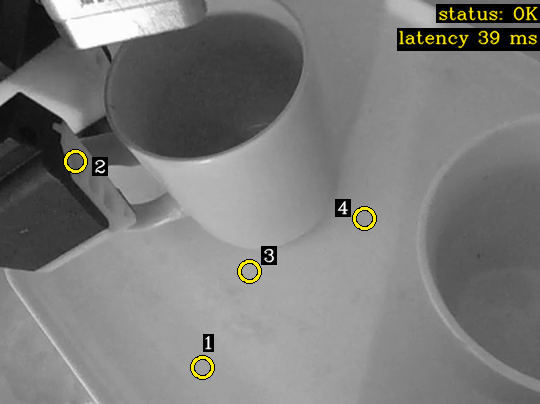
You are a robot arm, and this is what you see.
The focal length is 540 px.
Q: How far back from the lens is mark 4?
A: About 0.266 metres.
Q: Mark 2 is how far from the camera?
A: About 0.176 metres.
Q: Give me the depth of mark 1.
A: About 0.254 metres.
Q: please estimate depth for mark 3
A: About 0.269 metres.
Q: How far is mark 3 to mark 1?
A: About 0.051 metres.
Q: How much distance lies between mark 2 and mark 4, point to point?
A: About 0.144 metres.
